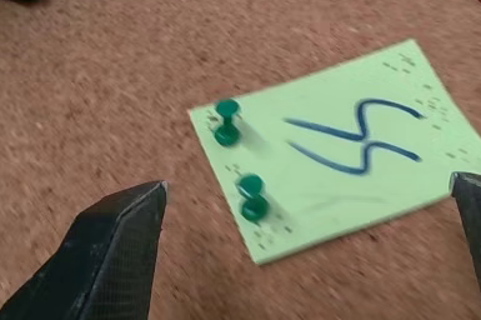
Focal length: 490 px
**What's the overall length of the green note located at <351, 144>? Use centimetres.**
7.6 cm

